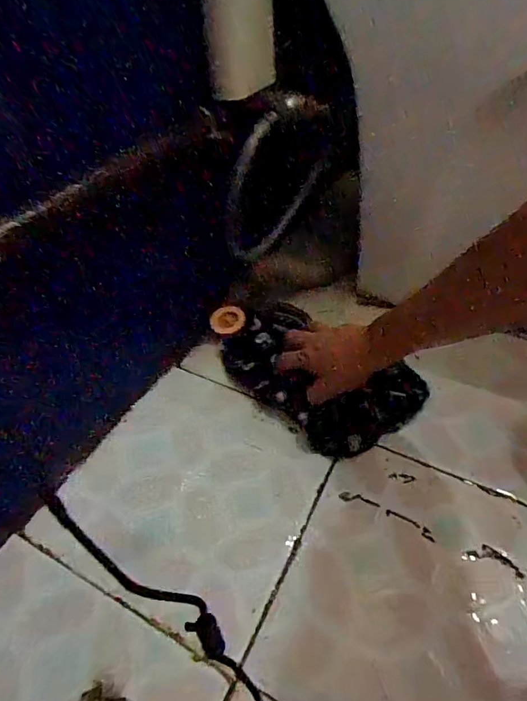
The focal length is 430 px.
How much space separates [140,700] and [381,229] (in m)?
0.559

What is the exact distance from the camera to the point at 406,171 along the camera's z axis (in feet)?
1.750

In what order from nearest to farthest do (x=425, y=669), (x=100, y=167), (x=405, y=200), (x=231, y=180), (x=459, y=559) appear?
(x=425, y=669) → (x=459, y=559) → (x=100, y=167) → (x=231, y=180) → (x=405, y=200)

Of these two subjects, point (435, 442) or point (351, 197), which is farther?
point (351, 197)

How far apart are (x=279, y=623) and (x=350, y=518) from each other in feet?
0.363

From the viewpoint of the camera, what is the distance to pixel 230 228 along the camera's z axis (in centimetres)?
55.0

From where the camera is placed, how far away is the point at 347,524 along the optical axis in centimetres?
41.0

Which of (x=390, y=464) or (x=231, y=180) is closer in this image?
(x=390, y=464)

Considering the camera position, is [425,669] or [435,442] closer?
[425,669]

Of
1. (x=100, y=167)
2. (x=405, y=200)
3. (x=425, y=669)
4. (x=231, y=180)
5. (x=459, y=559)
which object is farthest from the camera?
(x=405, y=200)

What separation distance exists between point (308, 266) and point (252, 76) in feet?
0.805

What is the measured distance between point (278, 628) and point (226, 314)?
1.194 feet

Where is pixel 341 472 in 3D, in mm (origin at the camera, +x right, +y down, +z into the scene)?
(80, 126, 444)

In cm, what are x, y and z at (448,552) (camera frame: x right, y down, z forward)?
(16.8, 18.3, 39.3)

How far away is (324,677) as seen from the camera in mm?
334

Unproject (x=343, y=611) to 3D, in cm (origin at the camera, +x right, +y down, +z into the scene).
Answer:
(6.7, 22.1, 36.5)

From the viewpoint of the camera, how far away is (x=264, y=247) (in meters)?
0.577

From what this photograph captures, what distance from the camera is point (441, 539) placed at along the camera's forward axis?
0.399 metres

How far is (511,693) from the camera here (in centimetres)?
32.6

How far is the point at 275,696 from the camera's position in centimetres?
32.2

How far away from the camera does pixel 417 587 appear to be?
1.236 feet

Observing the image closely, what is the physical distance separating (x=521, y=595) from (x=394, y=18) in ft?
1.684

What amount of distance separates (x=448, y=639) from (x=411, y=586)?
4.4 cm
